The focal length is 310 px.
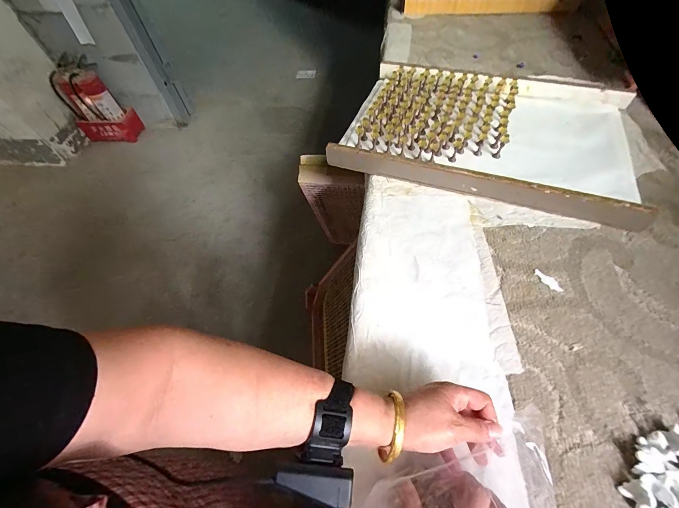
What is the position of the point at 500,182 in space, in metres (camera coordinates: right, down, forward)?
(0.304, -0.136, 0.577)

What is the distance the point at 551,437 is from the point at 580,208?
0.386 meters

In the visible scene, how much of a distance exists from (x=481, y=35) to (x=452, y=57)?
153mm

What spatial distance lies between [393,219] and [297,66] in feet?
8.070

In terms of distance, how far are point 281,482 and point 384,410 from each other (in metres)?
0.111

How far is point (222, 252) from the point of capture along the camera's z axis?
161.8 centimetres

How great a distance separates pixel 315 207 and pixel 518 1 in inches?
39.41

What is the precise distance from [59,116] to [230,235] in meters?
1.453

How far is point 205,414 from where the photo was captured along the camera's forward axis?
0.257 meters

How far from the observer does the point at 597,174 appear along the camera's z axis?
1.990 feet

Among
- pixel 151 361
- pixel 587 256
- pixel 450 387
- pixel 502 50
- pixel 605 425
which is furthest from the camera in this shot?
pixel 502 50

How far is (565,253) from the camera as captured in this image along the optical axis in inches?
20.56

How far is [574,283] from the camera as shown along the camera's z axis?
490 mm

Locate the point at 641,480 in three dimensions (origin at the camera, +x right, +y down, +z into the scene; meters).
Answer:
(0.338, 0.254, 0.342)

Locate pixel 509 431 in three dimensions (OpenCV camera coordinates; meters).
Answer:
(0.214, 0.223, 0.384)

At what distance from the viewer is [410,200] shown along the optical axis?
616 mm

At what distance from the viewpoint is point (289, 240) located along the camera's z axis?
5.216 ft

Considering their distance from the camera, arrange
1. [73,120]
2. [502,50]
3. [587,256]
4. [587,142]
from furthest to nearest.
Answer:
[73,120] → [502,50] → [587,142] → [587,256]

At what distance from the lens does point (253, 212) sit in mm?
1671

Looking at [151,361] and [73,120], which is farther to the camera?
[73,120]

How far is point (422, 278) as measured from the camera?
1.691 ft

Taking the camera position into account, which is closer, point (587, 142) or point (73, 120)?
point (587, 142)
